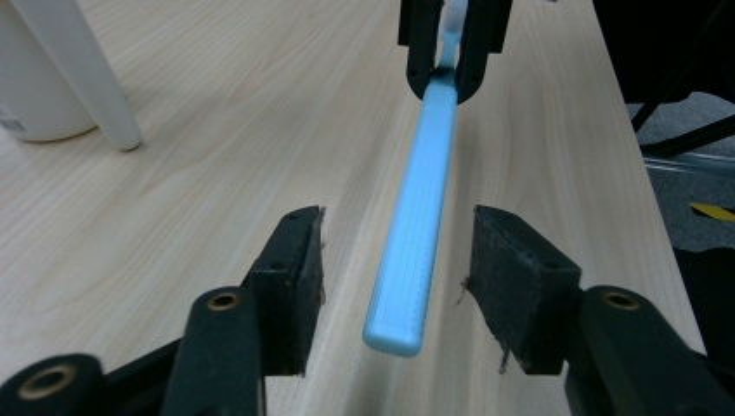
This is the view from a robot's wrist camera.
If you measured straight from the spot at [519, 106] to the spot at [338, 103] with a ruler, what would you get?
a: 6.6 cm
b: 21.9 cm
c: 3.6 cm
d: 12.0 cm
d: 12.0 cm
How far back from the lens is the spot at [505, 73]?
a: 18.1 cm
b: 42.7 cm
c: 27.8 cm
c: 27.8 cm
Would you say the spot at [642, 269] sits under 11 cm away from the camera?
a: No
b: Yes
a: No
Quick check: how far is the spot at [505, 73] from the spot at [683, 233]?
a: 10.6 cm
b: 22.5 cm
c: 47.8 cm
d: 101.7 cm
d: 101.7 cm
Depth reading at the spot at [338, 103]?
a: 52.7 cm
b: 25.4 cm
b: 25.4 cm
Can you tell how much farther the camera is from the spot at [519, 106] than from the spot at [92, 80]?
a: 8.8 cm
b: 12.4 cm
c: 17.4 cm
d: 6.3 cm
d: 6.3 cm
